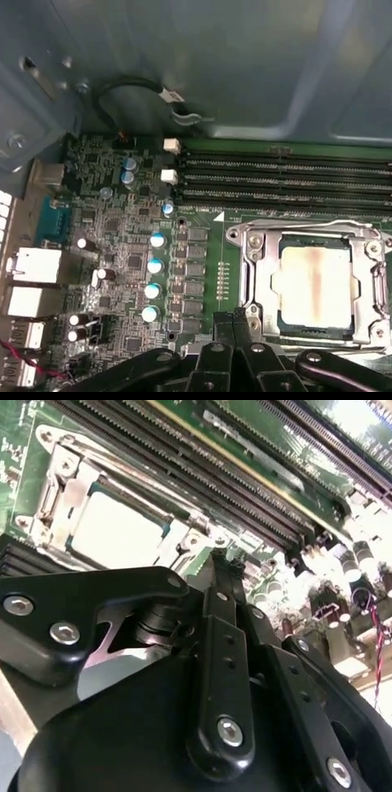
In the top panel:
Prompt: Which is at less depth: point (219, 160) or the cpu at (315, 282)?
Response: cpu at (315, 282)

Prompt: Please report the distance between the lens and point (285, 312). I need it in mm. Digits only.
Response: 174

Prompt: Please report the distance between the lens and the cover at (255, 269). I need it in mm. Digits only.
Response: 184

